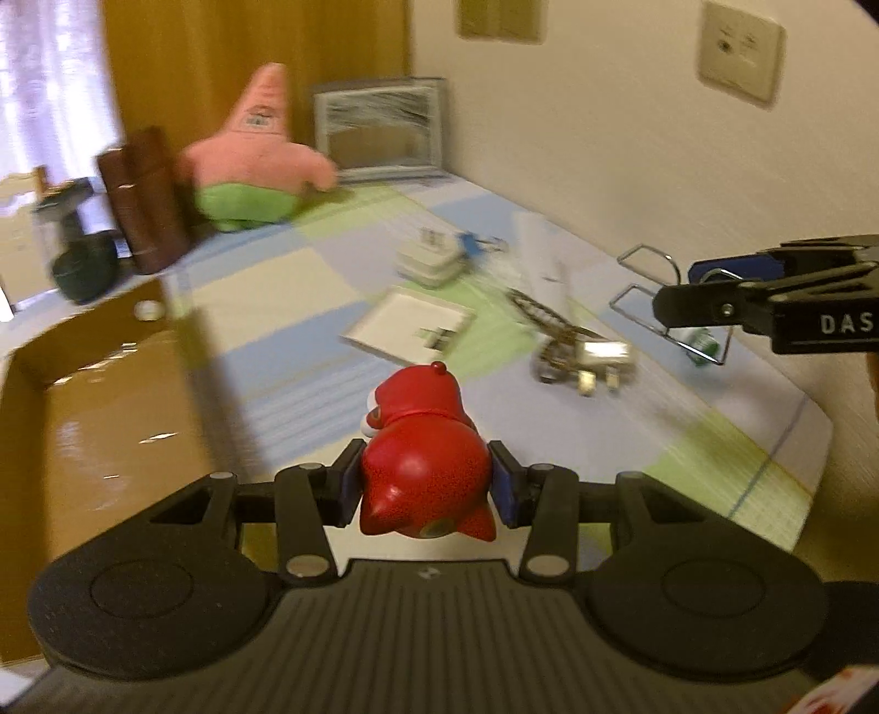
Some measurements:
Q1. Given a 2 centimetres finger opening, is the glossy red toy figurine narrow enough? True or false?
A1. false

Q2. For the glossy red toy figurine to reach the cardboard box at [102, 435], which depth direction relative to the camera is needed: farther or closer?
A2. farther

Q3. Direction check: does moving the cardboard box at [102, 435] to the glossy red toy figurine mean going left or right in the image?
A3. right

